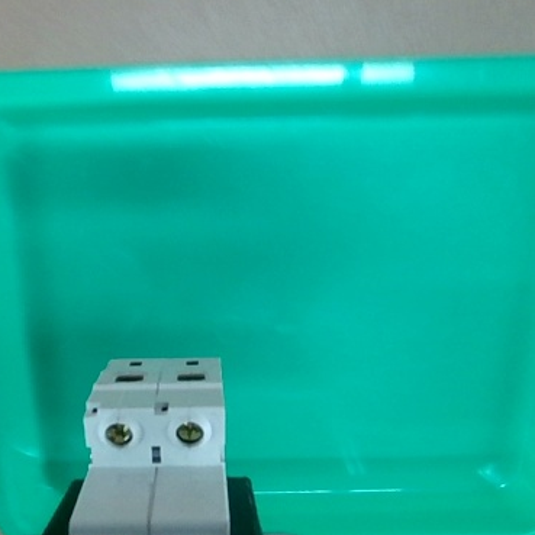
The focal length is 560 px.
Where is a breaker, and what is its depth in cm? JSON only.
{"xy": [150, 519], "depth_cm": 13.1}
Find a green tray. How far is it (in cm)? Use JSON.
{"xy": [403, 244], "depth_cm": 29.1}
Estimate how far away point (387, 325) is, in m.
0.306
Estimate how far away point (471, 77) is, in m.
0.245
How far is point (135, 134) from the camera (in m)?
0.274
